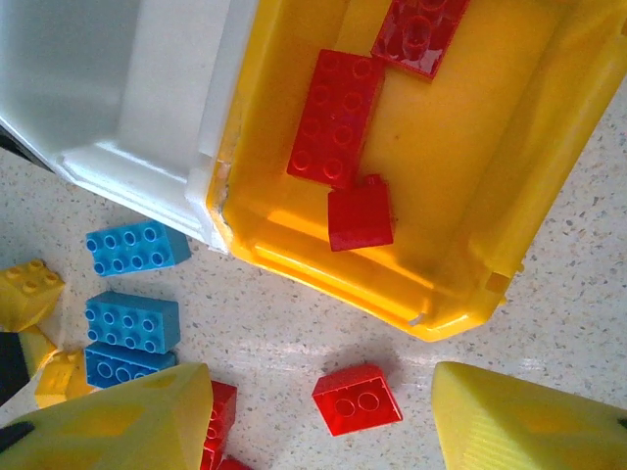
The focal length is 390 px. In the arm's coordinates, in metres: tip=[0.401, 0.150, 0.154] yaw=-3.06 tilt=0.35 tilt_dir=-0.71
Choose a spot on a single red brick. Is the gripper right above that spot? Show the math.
Single red brick: pixel (358, 398)
Spot straight below the gripper: (373, 259)
Error right in the image: about -0.008 m
Error up in the image: about -0.090 m
Image right, in the arm's axes = (cos(yaw), sin(yaw)) = (cos(-3.06), sin(-3.06)) = (-0.997, -0.082)
Image up, in the arm's axes = (-sin(yaw), cos(yaw)) = (0.082, -0.997)
Move = error right * image right + error up * image up = -0.008 * (-0.997, -0.082) + (-0.090) * (0.082, -0.997) = (0.001, 0.090) m
Target = tip + move = (0.401, 0.150) + (0.001, 0.090) = (0.402, 0.240) m
Length of the move = sqrt(0.001^2 + 0.090^2) = 0.090 m
Lined up (within 0.02 m)? 0.090 >= 0.02, so no
